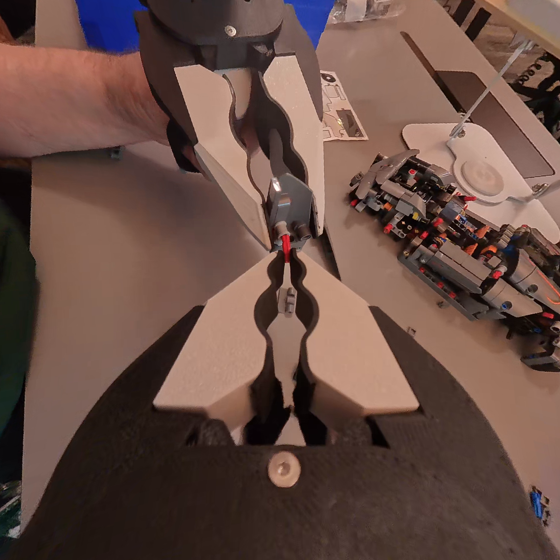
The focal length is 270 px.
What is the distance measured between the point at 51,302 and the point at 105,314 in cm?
4.1

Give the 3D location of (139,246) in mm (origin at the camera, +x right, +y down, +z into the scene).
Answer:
(-129, -31, 256)

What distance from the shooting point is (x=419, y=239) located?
0.29 metres

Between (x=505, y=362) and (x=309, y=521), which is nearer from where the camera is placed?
(x=309, y=521)

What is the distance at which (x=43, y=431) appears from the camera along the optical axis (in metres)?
0.19

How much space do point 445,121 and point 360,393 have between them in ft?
1.70

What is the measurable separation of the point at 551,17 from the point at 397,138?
18.0 centimetres

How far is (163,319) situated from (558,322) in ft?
1.18

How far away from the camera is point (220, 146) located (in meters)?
0.14

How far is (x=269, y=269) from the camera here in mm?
114

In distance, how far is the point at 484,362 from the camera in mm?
269

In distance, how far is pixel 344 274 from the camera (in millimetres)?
283

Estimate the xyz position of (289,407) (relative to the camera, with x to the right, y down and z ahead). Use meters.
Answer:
(0.008, 0.103, 0.223)

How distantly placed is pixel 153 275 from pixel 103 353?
0.237 ft

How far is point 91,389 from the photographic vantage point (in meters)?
0.21

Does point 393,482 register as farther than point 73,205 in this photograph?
No

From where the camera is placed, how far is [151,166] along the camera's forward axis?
0.29 metres

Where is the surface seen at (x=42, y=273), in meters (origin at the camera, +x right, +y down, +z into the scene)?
(-0.195, -0.006, 0.233)

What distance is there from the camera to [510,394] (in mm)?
260

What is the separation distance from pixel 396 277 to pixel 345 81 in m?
0.33

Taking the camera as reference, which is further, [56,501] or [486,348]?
[486,348]
